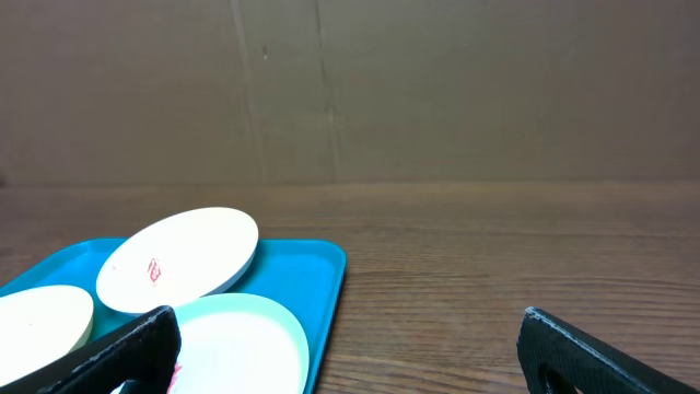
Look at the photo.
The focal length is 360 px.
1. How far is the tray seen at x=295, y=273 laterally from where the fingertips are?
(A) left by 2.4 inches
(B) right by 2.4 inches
A
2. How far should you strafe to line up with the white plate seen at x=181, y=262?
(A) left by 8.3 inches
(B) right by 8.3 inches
A
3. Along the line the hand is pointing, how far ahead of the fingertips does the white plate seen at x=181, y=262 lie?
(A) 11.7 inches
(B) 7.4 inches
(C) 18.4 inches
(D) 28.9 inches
A
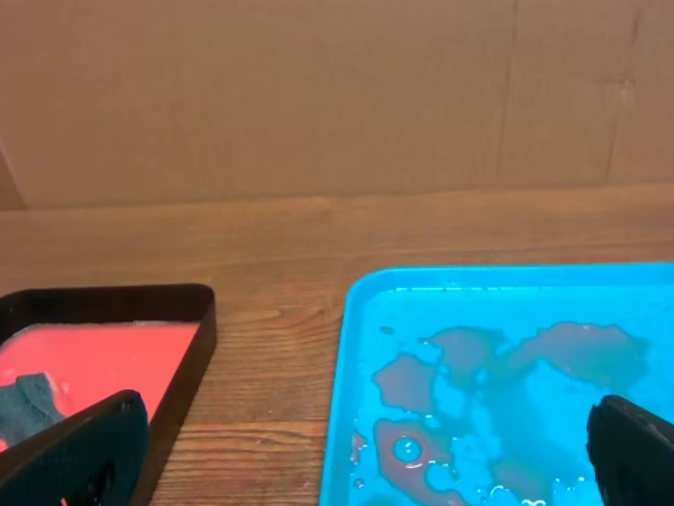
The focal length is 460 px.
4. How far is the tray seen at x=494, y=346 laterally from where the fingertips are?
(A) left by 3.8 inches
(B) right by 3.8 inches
B
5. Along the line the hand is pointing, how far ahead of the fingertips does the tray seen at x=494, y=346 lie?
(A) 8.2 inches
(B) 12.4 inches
A
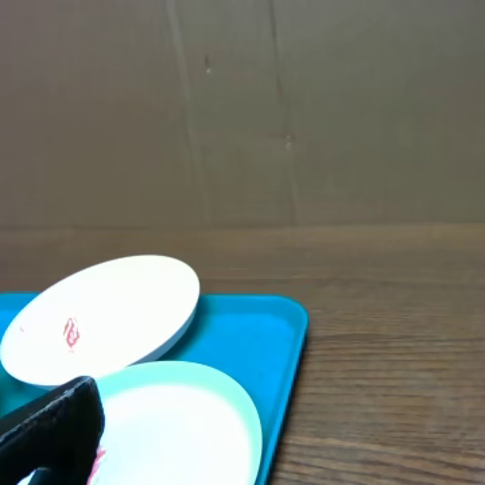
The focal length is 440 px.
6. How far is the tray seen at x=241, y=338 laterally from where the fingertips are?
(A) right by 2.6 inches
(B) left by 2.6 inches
B
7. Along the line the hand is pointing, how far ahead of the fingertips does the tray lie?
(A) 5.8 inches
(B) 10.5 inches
B
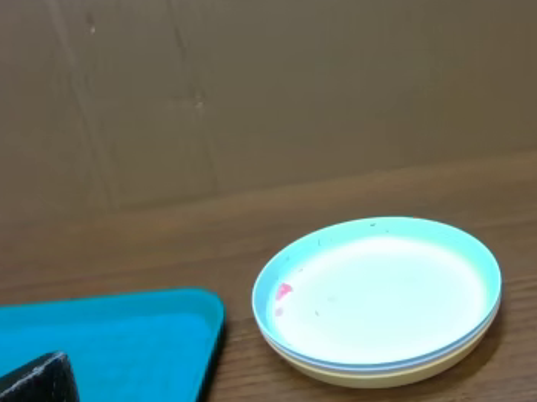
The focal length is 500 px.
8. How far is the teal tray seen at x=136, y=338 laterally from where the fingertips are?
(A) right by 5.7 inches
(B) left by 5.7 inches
B
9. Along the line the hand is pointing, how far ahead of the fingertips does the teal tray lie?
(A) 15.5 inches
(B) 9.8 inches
B
